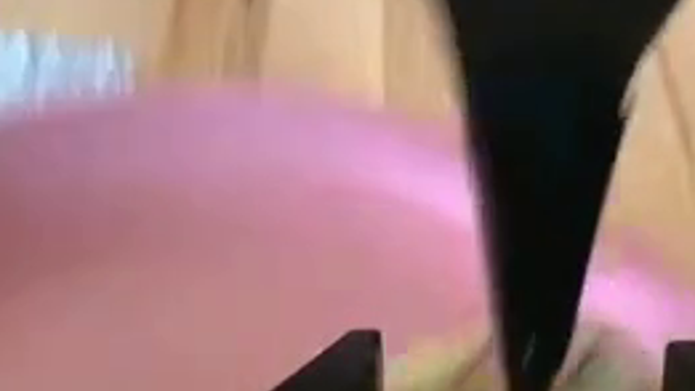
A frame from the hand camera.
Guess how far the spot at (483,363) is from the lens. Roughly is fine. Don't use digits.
twelve centimetres
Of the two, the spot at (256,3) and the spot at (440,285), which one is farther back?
the spot at (256,3)
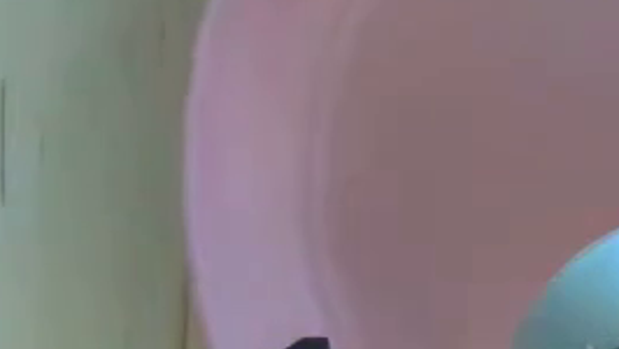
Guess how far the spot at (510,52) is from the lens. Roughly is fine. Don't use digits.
fourteen centimetres
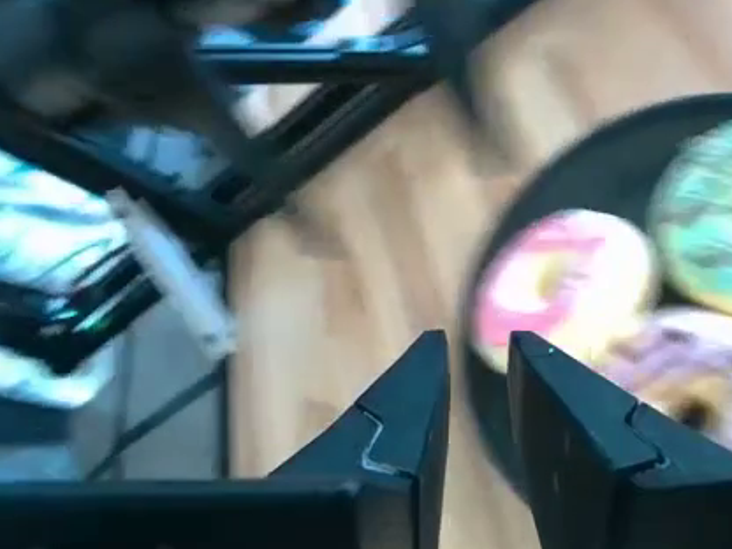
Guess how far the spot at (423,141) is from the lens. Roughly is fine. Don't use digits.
forty centimetres
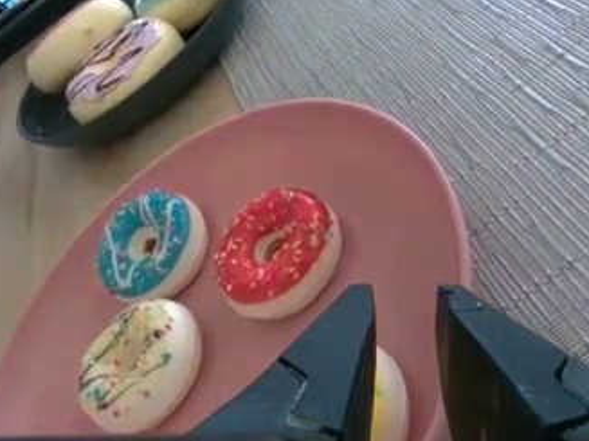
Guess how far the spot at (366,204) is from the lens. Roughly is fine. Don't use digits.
twenty-one centimetres
